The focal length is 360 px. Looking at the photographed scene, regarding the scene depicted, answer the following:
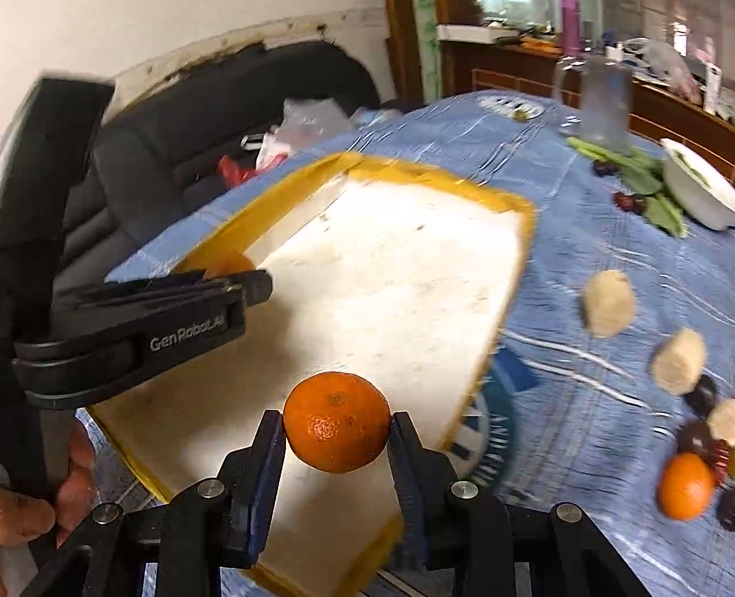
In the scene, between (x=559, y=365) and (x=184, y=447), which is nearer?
(x=184, y=447)

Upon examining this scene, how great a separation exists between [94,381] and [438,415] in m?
0.156

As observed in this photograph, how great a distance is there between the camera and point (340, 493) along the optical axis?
5.94 inches

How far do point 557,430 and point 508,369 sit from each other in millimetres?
47

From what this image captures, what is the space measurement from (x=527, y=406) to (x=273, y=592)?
155mm

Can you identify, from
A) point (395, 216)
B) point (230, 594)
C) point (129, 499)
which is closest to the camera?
point (230, 594)

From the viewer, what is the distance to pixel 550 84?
90.6cm

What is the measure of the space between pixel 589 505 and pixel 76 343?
0.214 metres

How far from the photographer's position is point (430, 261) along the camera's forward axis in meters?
0.267

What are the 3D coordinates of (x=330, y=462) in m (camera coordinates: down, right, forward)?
(0.052, -0.011, 0.104)

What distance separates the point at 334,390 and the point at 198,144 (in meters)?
1.027

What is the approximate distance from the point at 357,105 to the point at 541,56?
707mm

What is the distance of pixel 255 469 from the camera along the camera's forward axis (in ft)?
0.260

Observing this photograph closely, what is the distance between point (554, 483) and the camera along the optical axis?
0.142m

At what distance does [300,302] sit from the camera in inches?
9.63

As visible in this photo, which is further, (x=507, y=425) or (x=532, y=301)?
(x=532, y=301)

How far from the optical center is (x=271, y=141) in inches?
34.41

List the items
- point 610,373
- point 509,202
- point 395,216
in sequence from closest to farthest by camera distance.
point 610,373 → point 509,202 → point 395,216

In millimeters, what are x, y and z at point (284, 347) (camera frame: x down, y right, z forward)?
(30, -52, 218)

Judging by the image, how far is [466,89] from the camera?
1.177 m

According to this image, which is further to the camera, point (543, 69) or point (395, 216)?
point (543, 69)

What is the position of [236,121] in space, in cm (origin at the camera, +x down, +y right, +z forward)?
(-55.2, -38.5, 94.7)

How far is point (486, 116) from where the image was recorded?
19.89 inches
